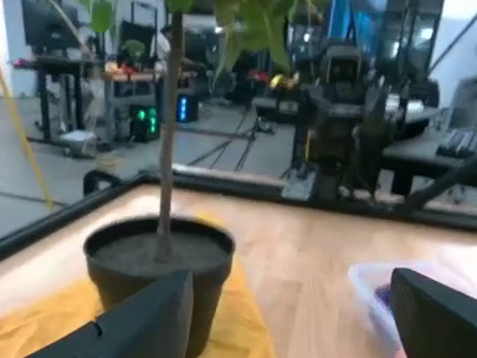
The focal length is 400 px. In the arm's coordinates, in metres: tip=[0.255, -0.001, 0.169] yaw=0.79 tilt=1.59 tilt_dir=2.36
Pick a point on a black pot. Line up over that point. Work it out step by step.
Black pot: pixel (119, 284)
Going straight down, the gripper lands: below the image
Offset right in the image ≈ -0.100 m
Offset up in the image ≈ 0.153 m
Image right, in the arm's axes = (cos(yaw), sin(yaw)) = (cos(0.79), sin(0.79)) = (0.704, 0.710)
Image up, in the arm's axes = (-sin(yaw), cos(yaw)) = (-0.710, 0.704)
Move = offset right · image right + offset up · image up = -0.100 · (0.704, 0.710) + 0.153 · (-0.710, 0.704) = (-0.179, 0.037) m
New position = tip + move = (0.255, -0.001) + (-0.179, 0.037) = (0.076, 0.036) m
Distance to move = √((-0.179)² + 0.037²) = 0.183 m
Lined up before moving (within 0.02 m)? 0.183 ≥ 0.02, so no
